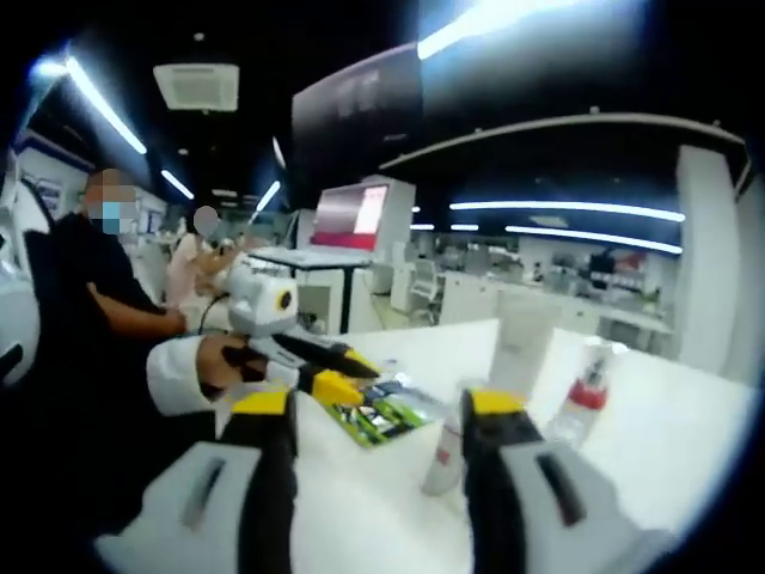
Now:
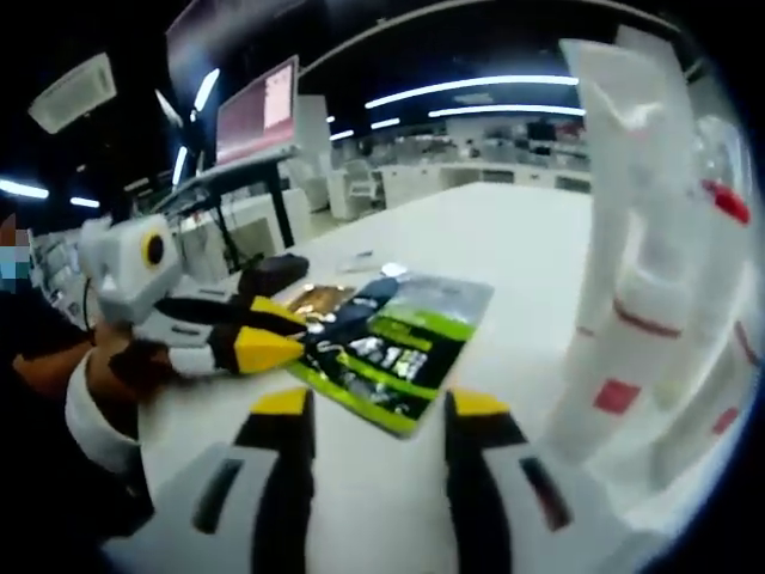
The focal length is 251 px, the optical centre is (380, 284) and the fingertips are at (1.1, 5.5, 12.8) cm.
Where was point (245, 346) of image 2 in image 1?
[322, 379]
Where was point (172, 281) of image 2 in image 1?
[290, 325]
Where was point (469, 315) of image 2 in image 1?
[428, 416]
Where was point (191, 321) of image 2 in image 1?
[293, 352]
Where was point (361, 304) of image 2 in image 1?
[375, 391]
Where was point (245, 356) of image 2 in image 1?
[318, 386]
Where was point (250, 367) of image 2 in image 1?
[317, 395]
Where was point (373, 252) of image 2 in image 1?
[397, 361]
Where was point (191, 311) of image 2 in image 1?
[296, 347]
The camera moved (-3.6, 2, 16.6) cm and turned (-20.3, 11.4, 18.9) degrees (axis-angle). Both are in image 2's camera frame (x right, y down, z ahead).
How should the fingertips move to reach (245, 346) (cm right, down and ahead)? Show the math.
Same point in image 1: (322, 379)
Lens distortion: too large to triangulate
Depth by eye ≈ 15.6 cm
Right of the camera ≈ -9.6 cm
Down from the camera ≈ 4.4 cm
Offset = (right, down, depth) - fingertips = (-9.6, 4.4, 15.6) - (1.1, 5.5, 12.8) = (-10.7, -1.1, 2.8) cm
Would the fingertips close on that exact spot? no
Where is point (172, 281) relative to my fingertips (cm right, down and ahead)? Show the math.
Same point in image 1: (290, 325)
Lens distortion: too large to triangulate
Depth by eye ≈ 16.1 cm
Right of the camera ≈ -17.9 cm
Down from the camera ≈ -0.2 cm
Offset = (right, down, depth) - fingertips = (-17.9, -0.2, 16.1) - (1.1, 5.5, 12.8) = (-19.0, -5.7, 3.3) cm
Would the fingertips close on that exact spot? no
